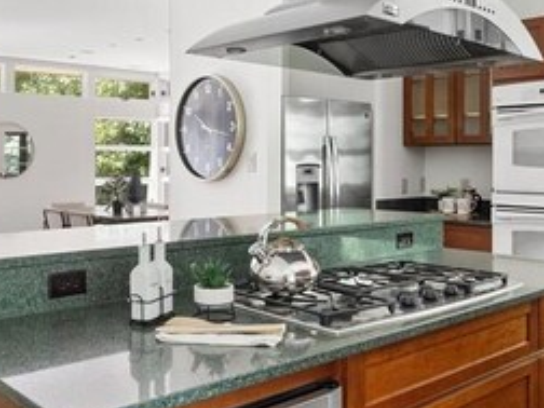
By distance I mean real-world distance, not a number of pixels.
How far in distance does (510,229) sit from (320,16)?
9.22 ft

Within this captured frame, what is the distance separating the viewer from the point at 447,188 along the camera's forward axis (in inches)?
210

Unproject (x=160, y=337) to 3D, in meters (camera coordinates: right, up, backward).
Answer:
(-0.26, -0.31, -1.57)

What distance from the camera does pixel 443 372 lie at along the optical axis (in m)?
1.84

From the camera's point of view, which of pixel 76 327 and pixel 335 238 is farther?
pixel 335 238

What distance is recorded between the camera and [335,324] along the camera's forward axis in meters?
1.68

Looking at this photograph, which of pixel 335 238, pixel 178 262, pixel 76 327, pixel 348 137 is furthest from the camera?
pixel 348 137

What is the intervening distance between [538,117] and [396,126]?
4.54 feet

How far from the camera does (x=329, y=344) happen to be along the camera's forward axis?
155 centimetres

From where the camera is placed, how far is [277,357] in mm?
1449

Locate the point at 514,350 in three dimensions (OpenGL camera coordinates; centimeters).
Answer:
(73, -44, -212)

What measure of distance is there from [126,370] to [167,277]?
1.46ft

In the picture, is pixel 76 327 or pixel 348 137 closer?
pixel 76 327

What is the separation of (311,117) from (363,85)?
2.75 feet

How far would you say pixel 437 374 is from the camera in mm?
1821

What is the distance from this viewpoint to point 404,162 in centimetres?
545

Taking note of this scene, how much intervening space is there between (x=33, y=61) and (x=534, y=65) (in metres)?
7.16

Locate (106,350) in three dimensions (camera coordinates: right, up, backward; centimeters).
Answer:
(-36, -32, -148)

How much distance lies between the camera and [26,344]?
4.92 ft

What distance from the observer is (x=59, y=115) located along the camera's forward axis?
9001 millimetres

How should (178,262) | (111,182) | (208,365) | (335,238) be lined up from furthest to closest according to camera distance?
(111,182) > (335,238) > (178,262) > (208,365)

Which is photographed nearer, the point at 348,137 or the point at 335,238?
the point at 335,238

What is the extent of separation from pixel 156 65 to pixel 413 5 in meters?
8.36
